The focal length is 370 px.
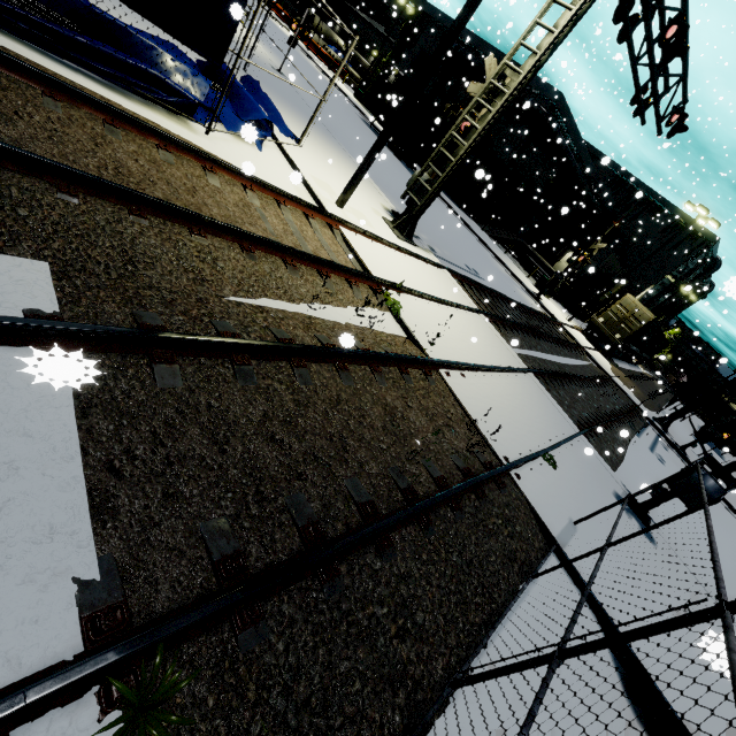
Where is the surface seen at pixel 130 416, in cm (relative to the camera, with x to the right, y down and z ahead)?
(-173, 36, 268)

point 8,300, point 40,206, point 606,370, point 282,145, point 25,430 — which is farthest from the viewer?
point 606,370

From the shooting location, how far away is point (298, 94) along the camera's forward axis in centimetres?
1769

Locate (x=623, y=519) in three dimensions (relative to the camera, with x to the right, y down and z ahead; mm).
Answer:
(5342, 3157, 7684)

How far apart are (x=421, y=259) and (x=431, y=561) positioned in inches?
369

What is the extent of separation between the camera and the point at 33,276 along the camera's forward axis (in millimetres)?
2979

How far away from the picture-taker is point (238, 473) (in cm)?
293

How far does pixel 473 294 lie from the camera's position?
13.7 meters

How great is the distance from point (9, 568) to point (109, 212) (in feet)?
11.7

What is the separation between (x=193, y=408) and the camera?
10.0 ft

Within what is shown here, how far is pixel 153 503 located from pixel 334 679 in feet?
5.43

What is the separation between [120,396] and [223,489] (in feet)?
3.38

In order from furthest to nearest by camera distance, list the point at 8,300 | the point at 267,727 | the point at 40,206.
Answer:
1. the point at 40,206
2. the point at 8,300
3. the point at 267,727

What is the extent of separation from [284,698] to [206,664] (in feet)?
1.72

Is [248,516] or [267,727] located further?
[248,516]

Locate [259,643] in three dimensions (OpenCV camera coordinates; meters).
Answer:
(-0.67, 1.69, 2.26)

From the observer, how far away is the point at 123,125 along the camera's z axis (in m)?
5.25

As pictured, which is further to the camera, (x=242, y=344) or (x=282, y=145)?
(x=282, y=145)

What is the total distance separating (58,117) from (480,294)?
12908 millimetres

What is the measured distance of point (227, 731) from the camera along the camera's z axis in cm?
192

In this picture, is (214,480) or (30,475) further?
(214,480)

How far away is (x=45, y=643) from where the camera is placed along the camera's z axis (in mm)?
1710

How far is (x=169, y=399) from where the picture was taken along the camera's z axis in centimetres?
296
